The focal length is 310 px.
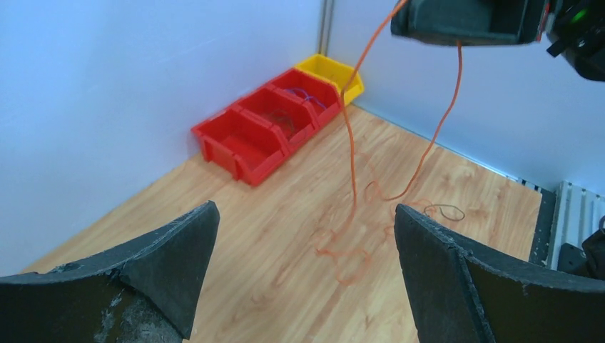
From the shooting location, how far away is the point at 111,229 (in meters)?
0.563

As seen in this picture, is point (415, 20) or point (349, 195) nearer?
point (415, 20)

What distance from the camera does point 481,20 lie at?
0.166m

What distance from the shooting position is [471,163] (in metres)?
0.776

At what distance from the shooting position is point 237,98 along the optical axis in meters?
0.743

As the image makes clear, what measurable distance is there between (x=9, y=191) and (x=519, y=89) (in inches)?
38.25

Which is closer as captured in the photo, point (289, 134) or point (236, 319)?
point (236, 319)

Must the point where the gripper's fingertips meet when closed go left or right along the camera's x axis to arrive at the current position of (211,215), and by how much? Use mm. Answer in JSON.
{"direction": "left", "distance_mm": 42}

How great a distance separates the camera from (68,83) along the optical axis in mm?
430

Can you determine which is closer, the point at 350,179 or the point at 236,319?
the point at 236,319

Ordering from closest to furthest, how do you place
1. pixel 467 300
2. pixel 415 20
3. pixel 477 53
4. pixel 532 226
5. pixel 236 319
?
pixel 467 300 < pixel 415 20 < pixel 236 319 < pixel 532 226 < pixel 477 53

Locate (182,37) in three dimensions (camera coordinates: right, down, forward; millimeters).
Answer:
(-223, -242, 543)

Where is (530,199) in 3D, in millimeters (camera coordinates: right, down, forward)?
(515, 57, 708)

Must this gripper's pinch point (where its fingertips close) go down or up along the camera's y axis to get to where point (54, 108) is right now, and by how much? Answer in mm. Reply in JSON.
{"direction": "up", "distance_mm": 111}

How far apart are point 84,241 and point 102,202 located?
0.073 meters

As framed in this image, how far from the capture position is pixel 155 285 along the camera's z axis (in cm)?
8.8

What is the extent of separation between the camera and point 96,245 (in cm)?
54.0

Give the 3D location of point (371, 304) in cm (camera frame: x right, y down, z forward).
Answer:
(10.5, 21.7, 51.2)

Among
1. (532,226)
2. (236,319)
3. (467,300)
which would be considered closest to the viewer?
(467,300)

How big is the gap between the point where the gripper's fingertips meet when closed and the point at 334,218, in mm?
484

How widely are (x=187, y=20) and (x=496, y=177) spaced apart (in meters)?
0.757

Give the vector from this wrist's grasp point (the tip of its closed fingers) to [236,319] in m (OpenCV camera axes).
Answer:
(-0.110, 0.209, 0.329)

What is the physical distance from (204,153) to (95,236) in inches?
10.07

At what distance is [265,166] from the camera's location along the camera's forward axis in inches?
25.38

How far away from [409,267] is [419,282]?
11 millimetres

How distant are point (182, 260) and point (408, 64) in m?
0.837

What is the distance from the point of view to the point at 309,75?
2.742 feet
